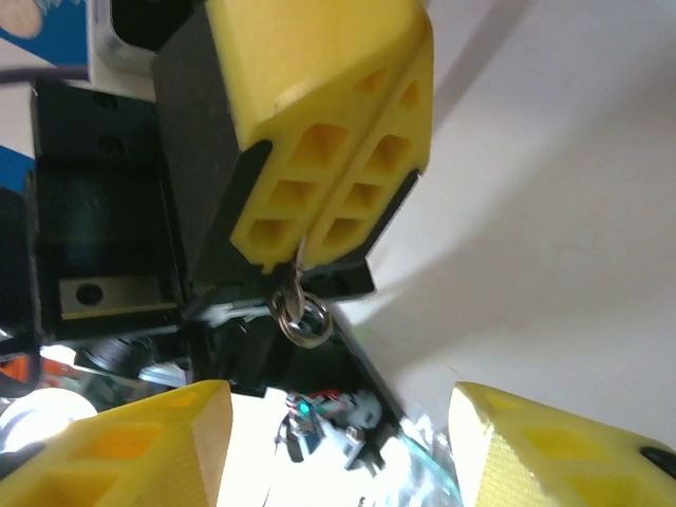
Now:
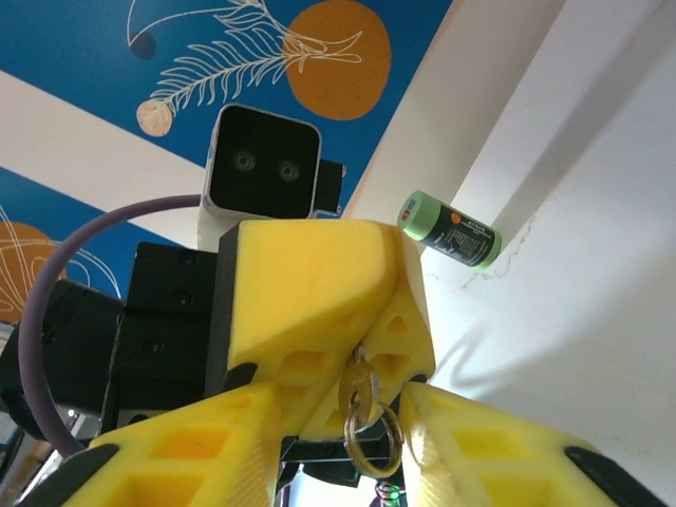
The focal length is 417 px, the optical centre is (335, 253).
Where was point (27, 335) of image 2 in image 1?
moved
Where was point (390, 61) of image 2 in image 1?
out of view
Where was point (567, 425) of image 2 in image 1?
[457, 316]
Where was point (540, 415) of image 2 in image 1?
[434, 312]
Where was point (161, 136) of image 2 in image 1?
[27, 38]
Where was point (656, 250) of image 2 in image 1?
[536, 154]
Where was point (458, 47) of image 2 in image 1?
out of view
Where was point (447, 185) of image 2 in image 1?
hidden
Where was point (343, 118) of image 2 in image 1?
hidden
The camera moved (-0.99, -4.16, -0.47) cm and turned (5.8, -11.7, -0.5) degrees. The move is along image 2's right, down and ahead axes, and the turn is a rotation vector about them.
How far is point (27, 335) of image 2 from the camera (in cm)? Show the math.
In image 1: it moved, so can't triangulate
Depth ≈ 16.0 cm
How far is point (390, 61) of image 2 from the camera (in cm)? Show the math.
In image 1: out of view, so can't triangulate
Depth ≈ 60.2 cm
